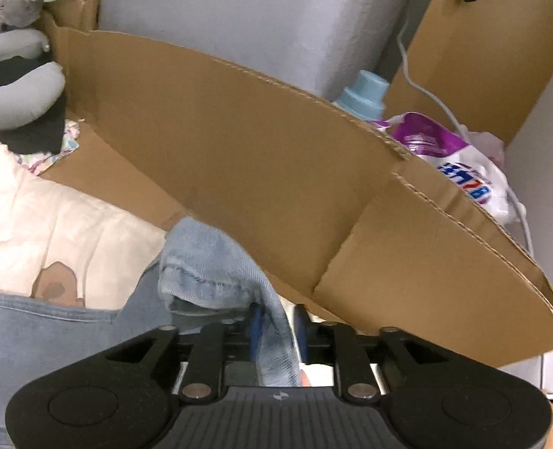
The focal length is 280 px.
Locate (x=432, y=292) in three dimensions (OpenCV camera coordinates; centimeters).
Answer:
(11.8, 5.0, 18.6)

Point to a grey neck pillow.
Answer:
(17, 100)

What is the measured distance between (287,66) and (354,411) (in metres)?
0.285

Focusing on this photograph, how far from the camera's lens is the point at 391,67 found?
368 mm

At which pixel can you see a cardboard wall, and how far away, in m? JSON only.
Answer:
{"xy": [247, 168], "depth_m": 0.250}

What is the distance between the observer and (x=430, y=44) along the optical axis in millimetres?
322

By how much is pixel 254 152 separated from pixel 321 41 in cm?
13.7

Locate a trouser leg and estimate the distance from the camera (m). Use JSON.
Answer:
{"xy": [206, 266], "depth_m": 0.121}

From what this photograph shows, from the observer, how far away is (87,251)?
0.297 meters

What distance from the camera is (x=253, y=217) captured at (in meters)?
0.276

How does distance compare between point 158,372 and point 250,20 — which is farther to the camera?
point 250,20

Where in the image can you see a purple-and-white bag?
(447, 153)

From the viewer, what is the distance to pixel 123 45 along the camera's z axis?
0.267 m

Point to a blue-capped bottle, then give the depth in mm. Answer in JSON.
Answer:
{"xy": [364, 93], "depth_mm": 279}

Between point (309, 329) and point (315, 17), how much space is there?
0.263 metres

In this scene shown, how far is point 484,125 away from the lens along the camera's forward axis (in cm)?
34.9

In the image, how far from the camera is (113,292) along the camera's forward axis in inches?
10.92

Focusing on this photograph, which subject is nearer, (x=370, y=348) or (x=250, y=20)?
(x=370, y=348)

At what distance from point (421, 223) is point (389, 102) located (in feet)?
0.913

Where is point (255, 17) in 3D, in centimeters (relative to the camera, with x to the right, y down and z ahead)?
(-2.2, -20.4, 22.2)

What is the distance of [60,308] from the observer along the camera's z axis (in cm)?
23.9

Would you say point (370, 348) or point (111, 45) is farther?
point (111, 45)
